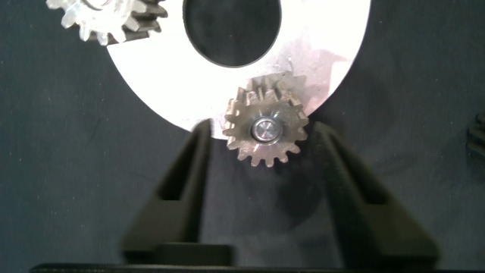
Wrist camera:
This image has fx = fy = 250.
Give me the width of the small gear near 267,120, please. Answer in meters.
0.040 m
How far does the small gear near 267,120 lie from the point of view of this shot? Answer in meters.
0.118 m
